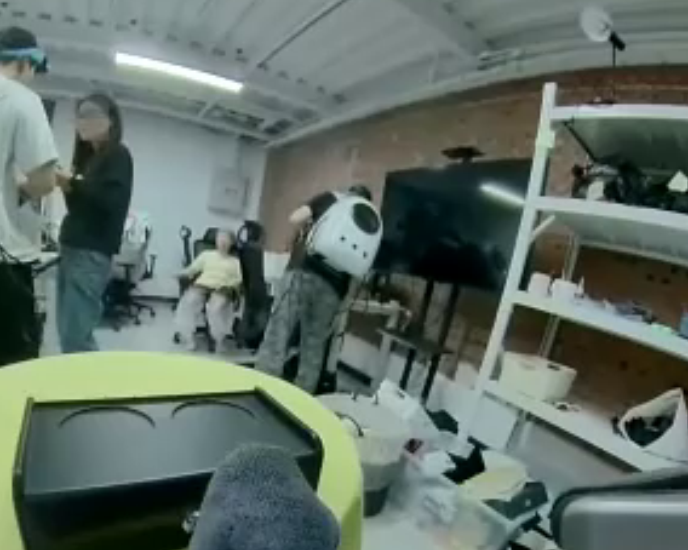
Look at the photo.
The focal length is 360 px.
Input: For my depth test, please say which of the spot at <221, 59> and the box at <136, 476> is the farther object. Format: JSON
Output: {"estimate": "spot at <221, 59>"}
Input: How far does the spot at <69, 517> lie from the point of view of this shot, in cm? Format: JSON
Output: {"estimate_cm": 16}
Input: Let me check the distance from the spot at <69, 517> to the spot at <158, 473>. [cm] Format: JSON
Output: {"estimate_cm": 7}
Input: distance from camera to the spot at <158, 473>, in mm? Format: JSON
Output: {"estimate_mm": 216}
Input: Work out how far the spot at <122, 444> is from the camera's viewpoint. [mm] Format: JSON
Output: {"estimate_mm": 240}
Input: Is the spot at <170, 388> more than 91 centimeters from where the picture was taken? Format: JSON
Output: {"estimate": false}
